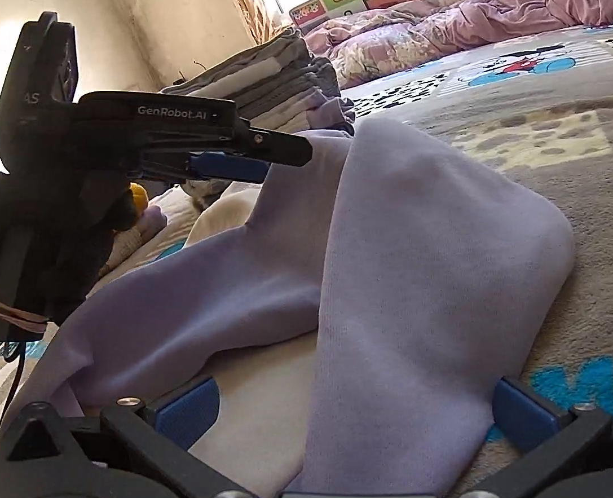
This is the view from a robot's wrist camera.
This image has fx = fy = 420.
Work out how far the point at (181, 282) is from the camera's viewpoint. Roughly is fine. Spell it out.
twenty-three centimetres
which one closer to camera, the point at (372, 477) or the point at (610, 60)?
the point at (372, 477)
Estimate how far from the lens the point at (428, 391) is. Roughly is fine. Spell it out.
thirteen centimetres
